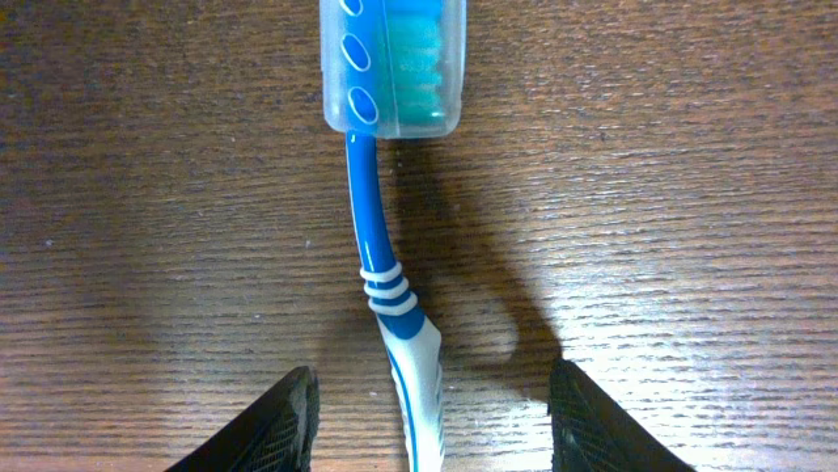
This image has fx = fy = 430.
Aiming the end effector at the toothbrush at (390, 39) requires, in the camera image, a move up.
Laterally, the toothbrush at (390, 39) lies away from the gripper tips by 0.4 cm to the left.
